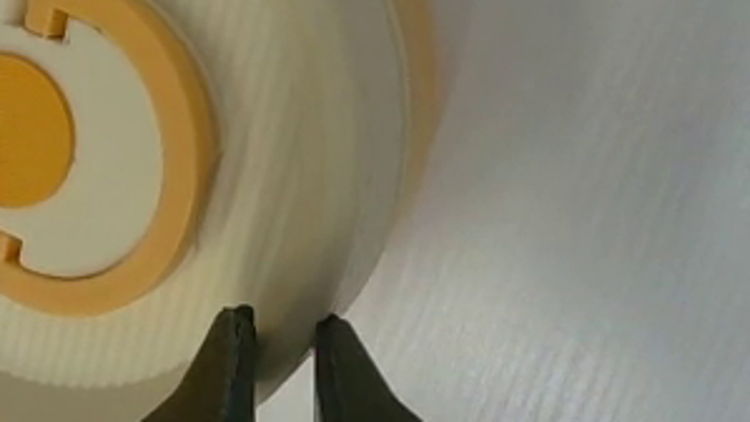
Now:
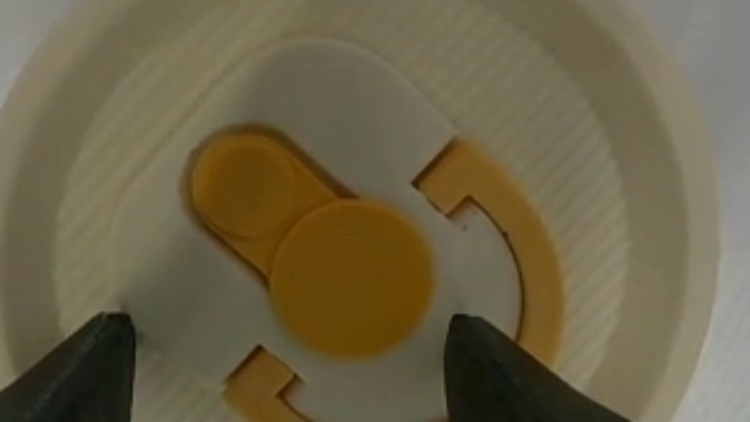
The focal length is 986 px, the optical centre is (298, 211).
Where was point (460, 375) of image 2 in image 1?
on the gripper
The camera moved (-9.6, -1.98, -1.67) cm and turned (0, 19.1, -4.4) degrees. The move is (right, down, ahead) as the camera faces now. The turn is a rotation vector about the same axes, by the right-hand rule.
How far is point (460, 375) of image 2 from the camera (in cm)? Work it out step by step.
In image 1: it moves with the camera, so can't triangulate
Estimated depth ~ 13.7 cm
